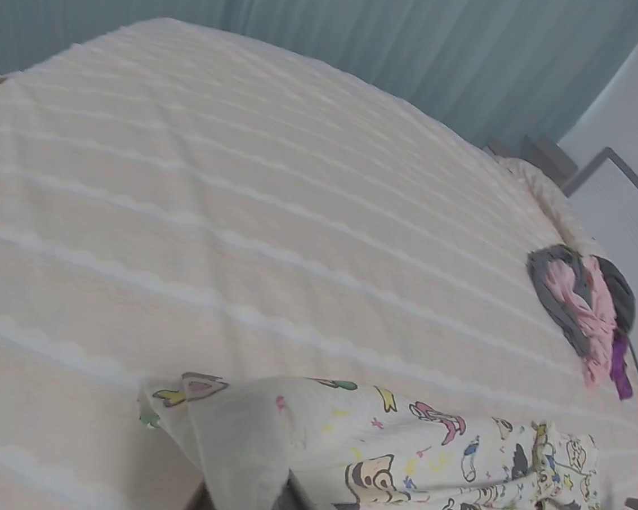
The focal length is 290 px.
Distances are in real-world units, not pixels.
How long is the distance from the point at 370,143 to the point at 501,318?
390 mm

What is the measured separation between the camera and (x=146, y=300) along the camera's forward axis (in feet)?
0.61

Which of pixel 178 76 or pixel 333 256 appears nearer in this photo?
pixel 333 256

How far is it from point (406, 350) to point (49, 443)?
0.976 feet

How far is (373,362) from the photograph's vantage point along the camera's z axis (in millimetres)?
247

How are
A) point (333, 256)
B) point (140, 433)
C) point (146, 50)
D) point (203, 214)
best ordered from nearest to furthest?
point (140, 433) < point (203, 214) < point (333, 256) < point (146, 50)

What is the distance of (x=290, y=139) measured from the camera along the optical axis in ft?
1.48

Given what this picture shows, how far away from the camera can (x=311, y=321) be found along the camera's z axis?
0.24 m

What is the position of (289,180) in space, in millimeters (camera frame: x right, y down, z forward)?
(-34, -93, 369)

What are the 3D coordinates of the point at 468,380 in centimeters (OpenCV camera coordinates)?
(17.0, 12.7, 29.4)

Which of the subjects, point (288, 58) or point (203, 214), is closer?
point (203, 214)

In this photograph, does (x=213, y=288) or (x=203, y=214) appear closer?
(x=213, y=288)

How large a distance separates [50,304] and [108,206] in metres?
0.11

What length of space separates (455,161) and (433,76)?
0.74m

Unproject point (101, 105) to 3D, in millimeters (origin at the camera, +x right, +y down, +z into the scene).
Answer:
(-290, -232, 330)

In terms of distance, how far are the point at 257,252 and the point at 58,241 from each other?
0.17 meters

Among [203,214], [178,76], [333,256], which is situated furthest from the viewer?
[178,76]

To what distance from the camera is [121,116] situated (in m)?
0.33

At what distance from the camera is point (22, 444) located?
0.287 feet

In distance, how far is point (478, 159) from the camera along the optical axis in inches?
40.57

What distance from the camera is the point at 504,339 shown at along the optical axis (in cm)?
37.9

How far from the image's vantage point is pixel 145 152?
0.29 meters

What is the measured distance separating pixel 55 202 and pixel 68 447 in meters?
0.21
